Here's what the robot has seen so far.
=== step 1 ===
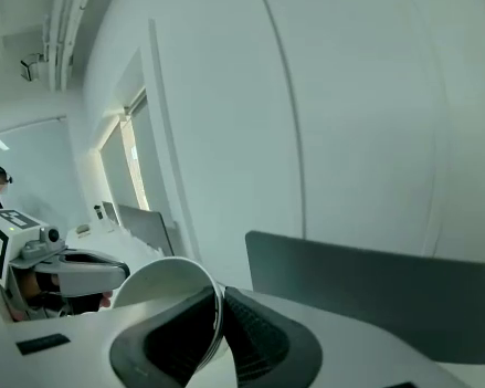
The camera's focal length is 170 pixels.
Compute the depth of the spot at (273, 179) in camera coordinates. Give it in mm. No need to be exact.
418 millimeters.
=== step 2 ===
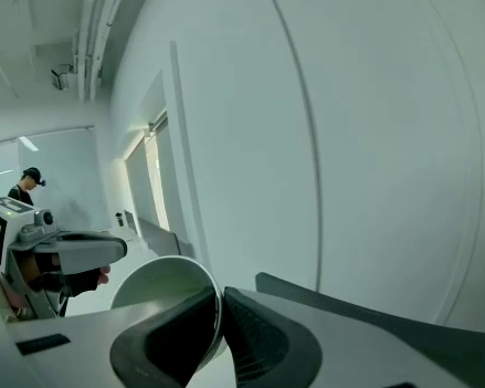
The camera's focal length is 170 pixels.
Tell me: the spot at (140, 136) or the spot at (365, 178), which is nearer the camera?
The spot at (365, 178).
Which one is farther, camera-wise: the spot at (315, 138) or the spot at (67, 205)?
The spot at (67, 205).
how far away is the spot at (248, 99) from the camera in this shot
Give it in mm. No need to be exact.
405 millimeters.
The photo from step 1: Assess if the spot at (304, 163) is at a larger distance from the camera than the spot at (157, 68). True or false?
False.
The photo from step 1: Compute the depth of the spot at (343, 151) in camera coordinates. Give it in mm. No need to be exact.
316 millimeters.
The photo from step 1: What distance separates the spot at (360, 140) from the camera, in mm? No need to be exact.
292 millimeters.
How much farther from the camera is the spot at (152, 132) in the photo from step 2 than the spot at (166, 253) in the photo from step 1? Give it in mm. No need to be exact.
556 millimeters.
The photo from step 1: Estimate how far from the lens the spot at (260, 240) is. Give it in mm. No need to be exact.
331 millimeters.
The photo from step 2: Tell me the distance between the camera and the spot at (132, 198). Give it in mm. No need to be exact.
2137 millimeters.
